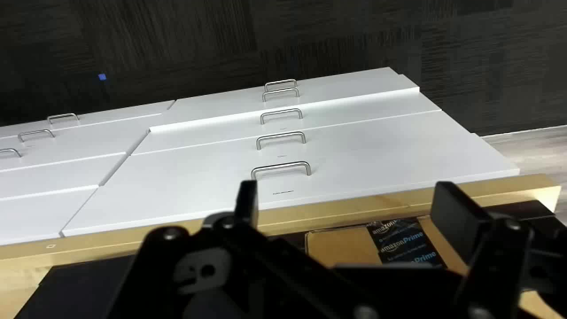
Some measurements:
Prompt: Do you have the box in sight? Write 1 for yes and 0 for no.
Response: 1

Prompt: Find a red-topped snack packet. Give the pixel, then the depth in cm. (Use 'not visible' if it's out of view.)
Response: not visible

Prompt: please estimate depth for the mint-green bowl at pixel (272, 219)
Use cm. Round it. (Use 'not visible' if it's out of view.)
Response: not visible

